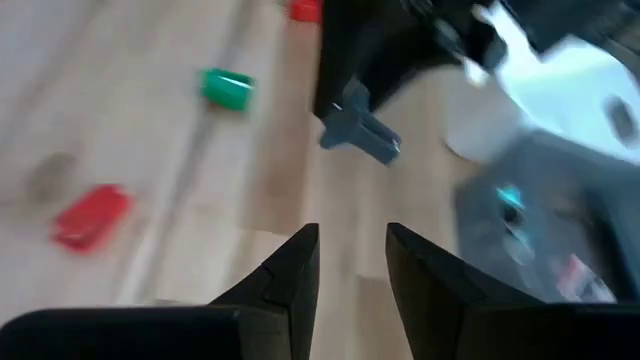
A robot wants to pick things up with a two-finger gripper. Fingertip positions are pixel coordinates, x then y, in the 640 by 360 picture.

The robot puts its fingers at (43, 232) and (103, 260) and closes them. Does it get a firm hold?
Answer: Yes

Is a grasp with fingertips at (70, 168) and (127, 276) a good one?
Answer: Yes

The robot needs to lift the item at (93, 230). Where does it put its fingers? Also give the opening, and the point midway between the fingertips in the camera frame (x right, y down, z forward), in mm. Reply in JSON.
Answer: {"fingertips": [[66, 199], [130, 236]], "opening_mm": 40, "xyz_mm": [-127, 21, 178]}

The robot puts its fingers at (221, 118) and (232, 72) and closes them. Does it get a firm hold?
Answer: Yes

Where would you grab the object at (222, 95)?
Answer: [[186, 108], [265, 82]]

